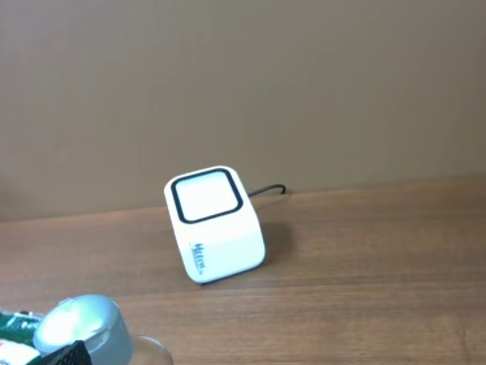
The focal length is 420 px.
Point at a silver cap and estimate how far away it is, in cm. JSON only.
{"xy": [85, 318], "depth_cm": 16.0}
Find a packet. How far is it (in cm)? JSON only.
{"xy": [1, 330], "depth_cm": 41.5}
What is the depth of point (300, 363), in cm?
33.7
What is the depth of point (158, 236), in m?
0.580
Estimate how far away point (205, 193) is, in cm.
48.9
